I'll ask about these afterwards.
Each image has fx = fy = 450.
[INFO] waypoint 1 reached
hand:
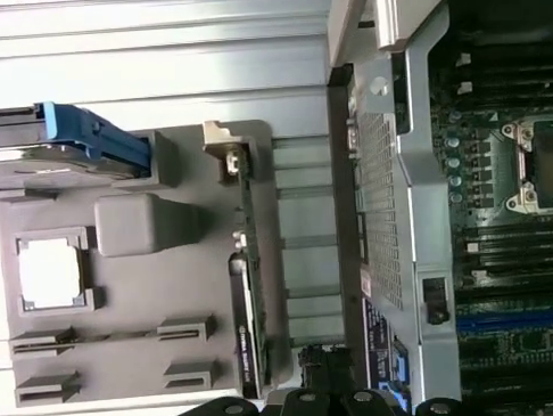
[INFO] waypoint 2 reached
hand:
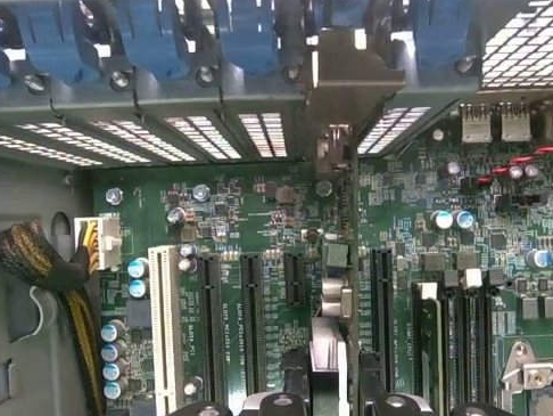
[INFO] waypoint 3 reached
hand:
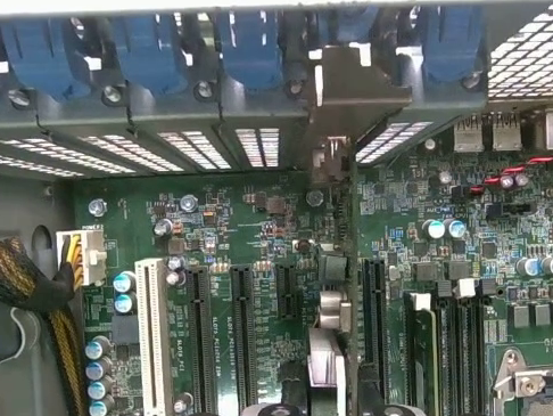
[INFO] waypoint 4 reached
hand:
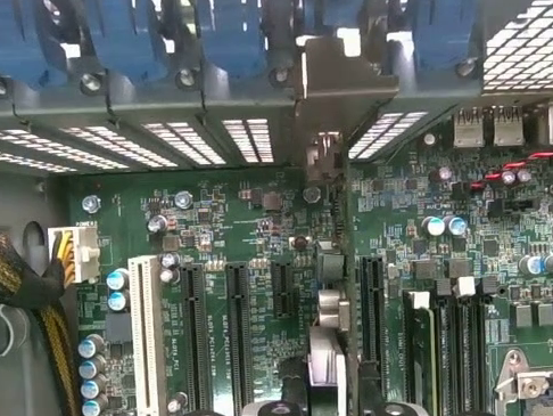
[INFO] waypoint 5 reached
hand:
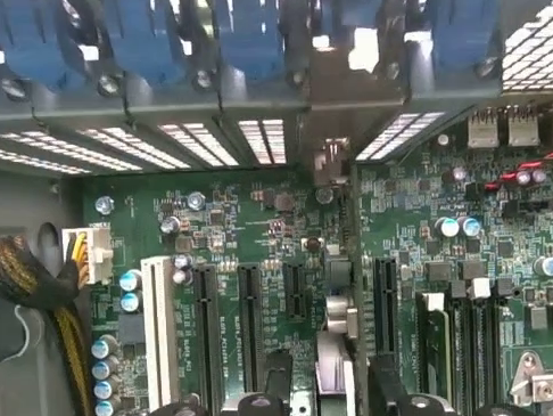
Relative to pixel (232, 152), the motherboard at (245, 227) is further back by 46 mm.
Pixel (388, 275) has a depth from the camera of 196 mm.
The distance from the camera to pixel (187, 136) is 127 mm.
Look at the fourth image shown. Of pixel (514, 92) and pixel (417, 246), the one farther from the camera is pixel (417, 246).
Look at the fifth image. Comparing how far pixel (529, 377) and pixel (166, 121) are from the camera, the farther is pixel (529, 377).
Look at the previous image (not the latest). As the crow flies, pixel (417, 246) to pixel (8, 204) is 171 mm.
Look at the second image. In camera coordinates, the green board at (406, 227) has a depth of 211 mm.
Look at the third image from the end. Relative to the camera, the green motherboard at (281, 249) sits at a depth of 210 mm.
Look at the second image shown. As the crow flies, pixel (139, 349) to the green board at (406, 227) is 141 mm.
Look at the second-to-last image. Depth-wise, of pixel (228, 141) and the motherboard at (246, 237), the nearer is pixel (228, 141).
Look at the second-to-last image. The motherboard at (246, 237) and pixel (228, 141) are 71 mm apart.
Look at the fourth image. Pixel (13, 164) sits 163 mm from the camera.
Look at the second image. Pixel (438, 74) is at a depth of 105 mm.
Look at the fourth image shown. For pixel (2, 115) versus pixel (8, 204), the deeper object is pixel (8, 204).
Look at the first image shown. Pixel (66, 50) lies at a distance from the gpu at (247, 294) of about 248 mm.
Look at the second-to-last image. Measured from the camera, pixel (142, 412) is 190 mm away.
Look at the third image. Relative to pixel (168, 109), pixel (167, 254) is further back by 106 mm.
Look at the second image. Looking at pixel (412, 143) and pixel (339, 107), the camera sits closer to pixel (339, 107).
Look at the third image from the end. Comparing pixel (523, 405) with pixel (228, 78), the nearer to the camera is pixel (228, 78).
